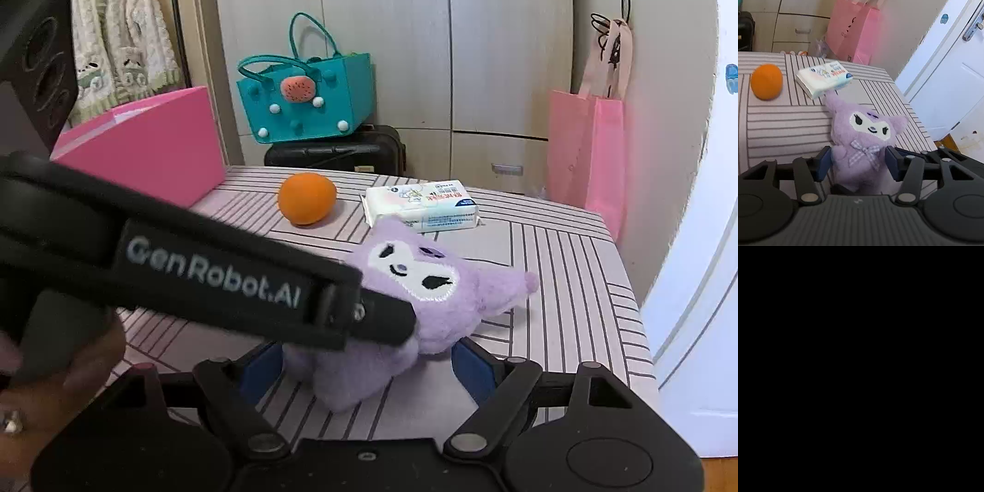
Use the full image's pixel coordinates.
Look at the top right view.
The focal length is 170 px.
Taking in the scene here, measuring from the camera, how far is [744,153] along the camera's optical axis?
0.127 meters

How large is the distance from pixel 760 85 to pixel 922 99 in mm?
688

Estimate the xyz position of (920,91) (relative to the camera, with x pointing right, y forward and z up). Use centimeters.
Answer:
(25.1, 65.2, 13.0)

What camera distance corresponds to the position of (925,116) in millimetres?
878

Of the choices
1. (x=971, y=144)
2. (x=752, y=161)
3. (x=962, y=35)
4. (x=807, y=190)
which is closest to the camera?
(x=807, y=190)

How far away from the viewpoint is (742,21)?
0.464 m

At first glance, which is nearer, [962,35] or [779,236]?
[779,236]

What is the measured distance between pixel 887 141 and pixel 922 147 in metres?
0.107

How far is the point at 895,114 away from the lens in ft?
0.886

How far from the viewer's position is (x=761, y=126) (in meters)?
0.153

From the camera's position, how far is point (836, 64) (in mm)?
246

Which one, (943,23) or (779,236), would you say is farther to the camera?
(943,23)

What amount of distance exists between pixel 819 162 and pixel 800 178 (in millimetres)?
31

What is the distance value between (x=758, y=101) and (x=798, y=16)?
85.0 cm

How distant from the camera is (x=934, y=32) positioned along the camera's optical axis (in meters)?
0.422

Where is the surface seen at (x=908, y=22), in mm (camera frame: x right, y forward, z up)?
(163, 464, 335)

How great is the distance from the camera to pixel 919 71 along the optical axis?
548mm
